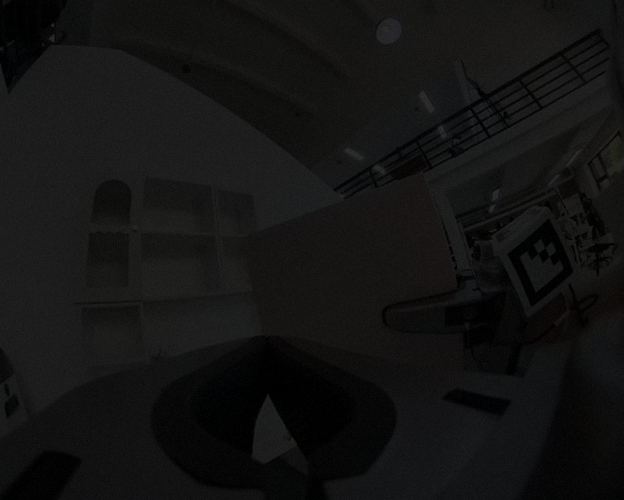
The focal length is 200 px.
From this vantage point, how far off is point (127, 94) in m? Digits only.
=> 0.86
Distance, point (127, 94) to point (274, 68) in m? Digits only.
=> 3.92
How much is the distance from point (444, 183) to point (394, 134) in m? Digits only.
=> 2.78
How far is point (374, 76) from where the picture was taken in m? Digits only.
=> 4.00
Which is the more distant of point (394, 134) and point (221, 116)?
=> point (394, 134)
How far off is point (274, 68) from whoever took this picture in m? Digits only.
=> 3.45
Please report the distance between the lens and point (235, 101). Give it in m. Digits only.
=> 3.60
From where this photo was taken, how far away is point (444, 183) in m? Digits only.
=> 3.63
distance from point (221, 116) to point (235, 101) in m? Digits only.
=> 3.07
